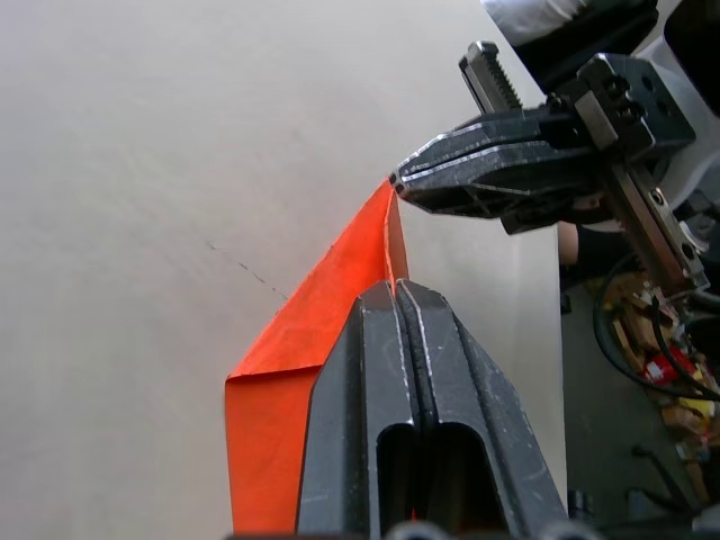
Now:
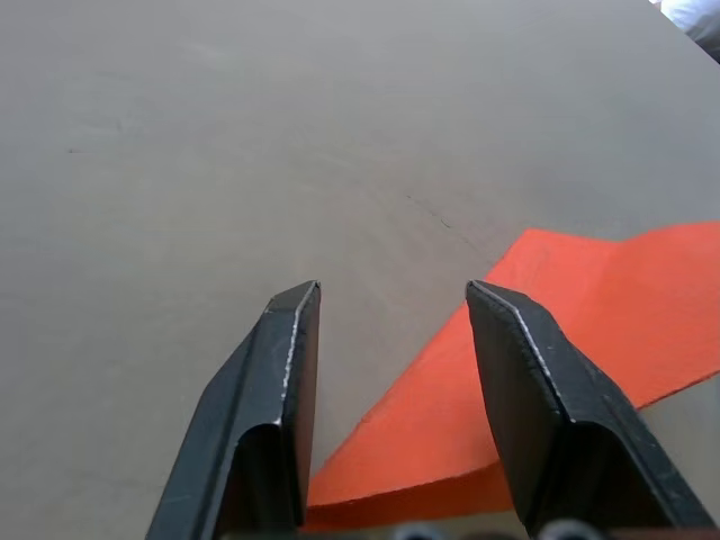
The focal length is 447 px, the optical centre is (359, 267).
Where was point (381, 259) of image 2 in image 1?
[182, 338]
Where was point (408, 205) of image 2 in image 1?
[220, 253]
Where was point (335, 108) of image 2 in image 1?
[120, 114]
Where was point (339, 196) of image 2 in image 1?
[123, 251]
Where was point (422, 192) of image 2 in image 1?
[238, 233]
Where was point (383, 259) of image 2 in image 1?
[184, 338]
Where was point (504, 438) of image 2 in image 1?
on the gripper
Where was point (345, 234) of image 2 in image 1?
[132, 309]
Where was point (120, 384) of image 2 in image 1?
out of view
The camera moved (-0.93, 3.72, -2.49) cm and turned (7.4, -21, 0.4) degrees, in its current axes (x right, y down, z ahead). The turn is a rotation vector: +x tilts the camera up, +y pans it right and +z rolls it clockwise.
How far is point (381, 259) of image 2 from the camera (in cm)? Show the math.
Match in image 1: (182, 338)
Lens distortion: small
Corrected for the turn = (182, 338) rotated by (-7.4, 21, -0.4) degrees = (353, 393)
Shift in y = 393 - 259 = 134 px
Pixels from centre = 393 - 267 = 126 px
Depth = (focal length · move down - pixels from centre · move ahead) / shift = (447 · 3.72 - 126 · (-2.49)) / 134 = (1662.84 - (-313.74)) / 134 = 1976.58 / 134 = 14.8 cm
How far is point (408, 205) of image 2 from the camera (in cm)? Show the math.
Match in image 1: (220, 253)
Lens distortion: small
Corrected for the turn = (220, 253) rotated by (-7.4, 21, -0.4) degrees = (388, 311)
Shift in y = 311 - 205 = 106 px
Pixels from centre = 311 - 267 = 44 px
Depth = (focal length · move down - pixels from centre · move ahead) / shift = (447 · 3.72 - 44 · (-2.49)) / 106 = (1662.84 - (-109.56)) / 106 = 1772.4 / 106 = 16.7 cm
